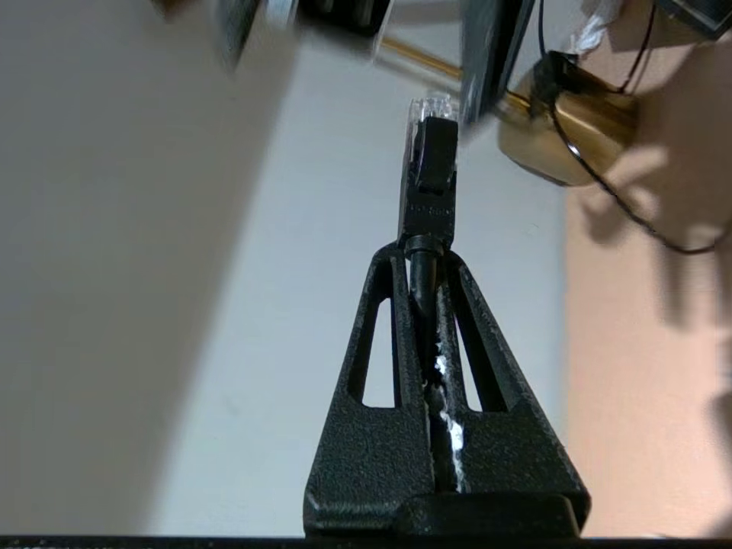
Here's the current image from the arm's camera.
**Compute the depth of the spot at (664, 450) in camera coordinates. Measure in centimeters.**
44.0 cm

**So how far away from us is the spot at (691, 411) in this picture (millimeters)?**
427 mm

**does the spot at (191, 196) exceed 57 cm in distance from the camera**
No

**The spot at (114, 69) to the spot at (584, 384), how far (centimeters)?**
57.6 cm

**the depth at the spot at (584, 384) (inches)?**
22.2 in

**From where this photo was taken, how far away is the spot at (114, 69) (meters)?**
0.431 m

